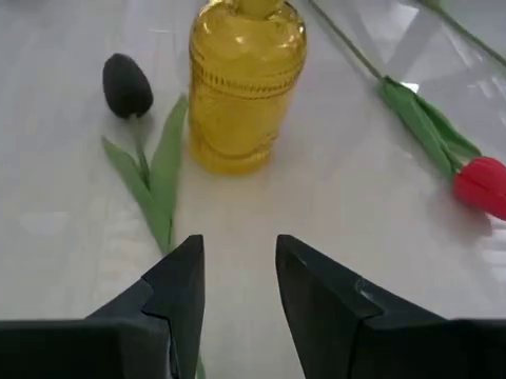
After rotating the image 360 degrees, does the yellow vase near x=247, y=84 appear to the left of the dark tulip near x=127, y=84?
No.
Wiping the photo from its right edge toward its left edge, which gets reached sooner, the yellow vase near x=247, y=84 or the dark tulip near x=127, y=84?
The yellow vase.
